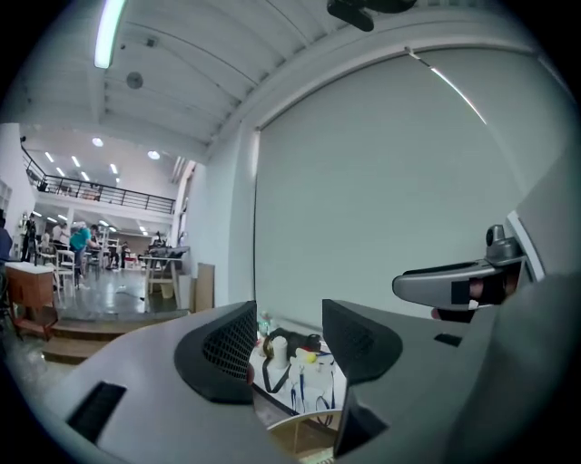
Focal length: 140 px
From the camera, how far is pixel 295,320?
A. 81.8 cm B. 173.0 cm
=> A
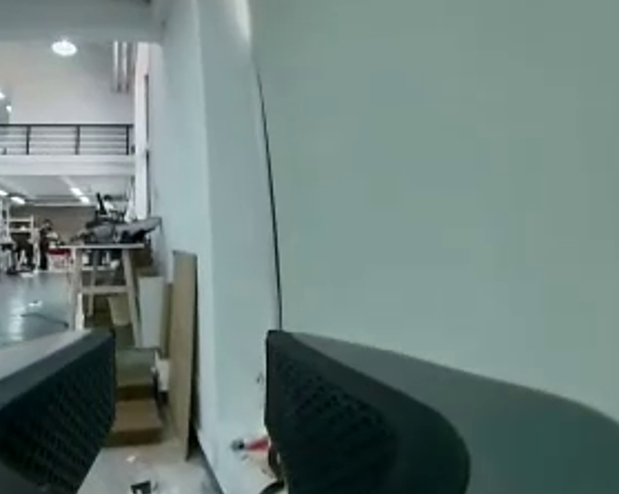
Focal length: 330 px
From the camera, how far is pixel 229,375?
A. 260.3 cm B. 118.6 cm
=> B
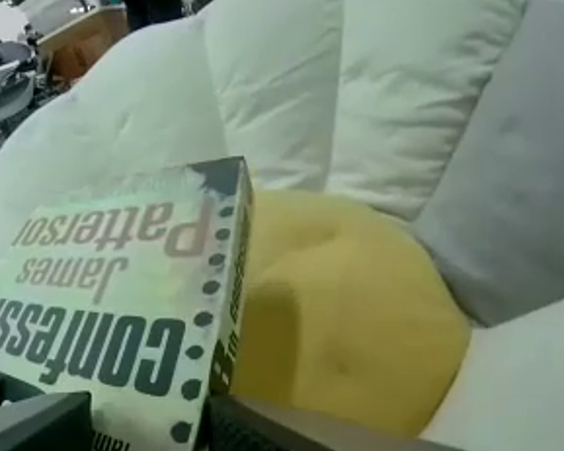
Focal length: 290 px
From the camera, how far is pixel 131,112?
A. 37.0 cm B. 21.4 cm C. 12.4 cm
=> A
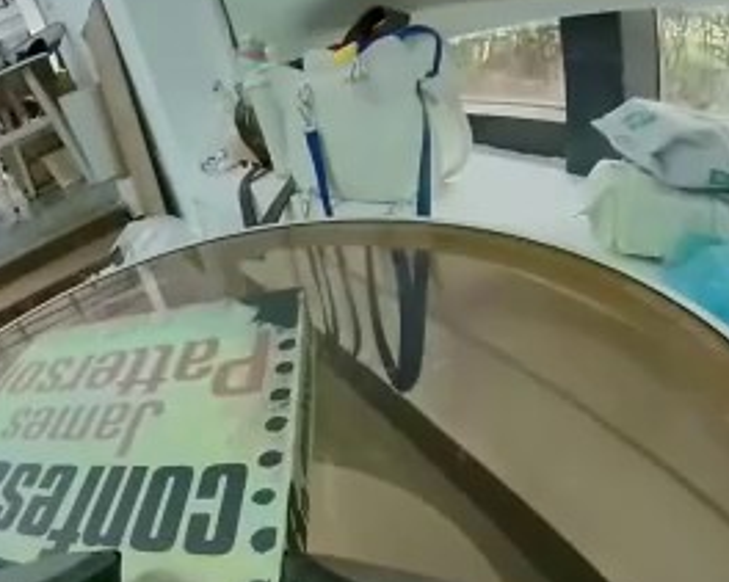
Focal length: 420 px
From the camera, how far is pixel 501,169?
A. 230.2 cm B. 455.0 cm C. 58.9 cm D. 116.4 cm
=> C
